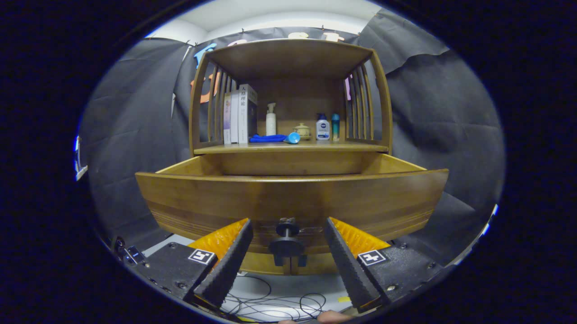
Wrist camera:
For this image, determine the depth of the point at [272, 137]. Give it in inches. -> It's roughly 20.9 in from the lens.
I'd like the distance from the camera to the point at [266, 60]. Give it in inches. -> Roughly 15.7 in from the viewpoint.
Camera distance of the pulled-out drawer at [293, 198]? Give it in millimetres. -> 136 mm.
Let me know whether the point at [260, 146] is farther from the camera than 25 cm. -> yes
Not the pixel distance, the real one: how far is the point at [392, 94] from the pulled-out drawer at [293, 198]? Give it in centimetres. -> That's roughly 113.4 cm.
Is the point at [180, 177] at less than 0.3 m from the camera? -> yes
